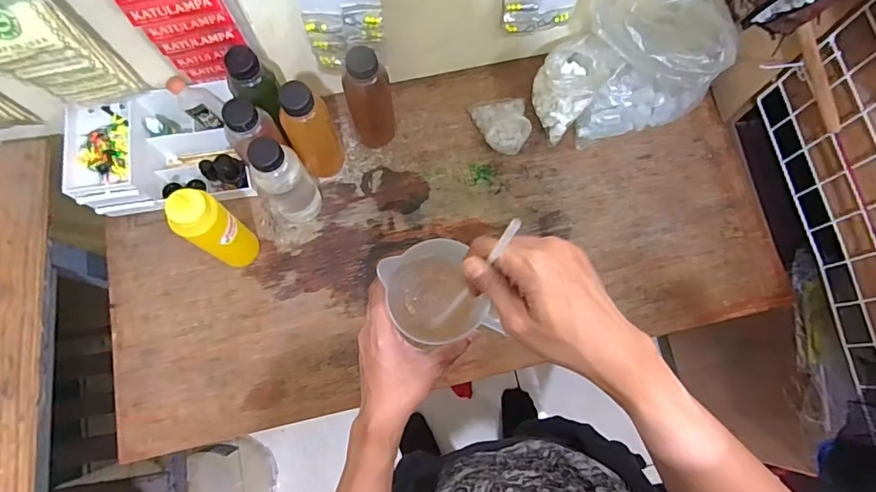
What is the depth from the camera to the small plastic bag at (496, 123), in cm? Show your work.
Edges: (473, 122), (531, 123)
True size parallel to the image plane ≈ 9.2 cm
Size in the image = sqrt((531 - 473)^2 + (123 - 122)^2) = 58 px
Focal length ≈ 500 px
Depth = focal length * true size / size in the image = 500 * 9.2 / 58 = 79.3 cm
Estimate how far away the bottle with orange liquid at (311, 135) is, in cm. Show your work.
Edges: (286, 81), (333, 176)
True size parallel to the image plane ≈ 14.5 cm
Size in the image = sqrt((333 - 286)^2 + (176 - 81)^2) = 106 px
Depth = focal length * true size / size in the image = 500 * 14.5 / 106 = 68.4 cm
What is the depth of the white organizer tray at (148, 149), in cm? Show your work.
Edges: (63, 152), (235, 152)
True size parallel to the image plane ≈ 25.4 cm
Size in the image = 235 - 63 = 172 px
Depth = focal length * true size / size in the image = 500 * 25.4 / 172 = 73.8 cm
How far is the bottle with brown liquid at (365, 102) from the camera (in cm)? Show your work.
Edges: (357, 45), (380, 147)
True size parallel to the image plane ≈ 14.9 cm
Size in the image = sqrt((380 - 357)^2 + (147 - 45)^2) = 105 px
Depth = focal length * true size / size in the image = 500 * 14.9 / 105 = 71.0 cm
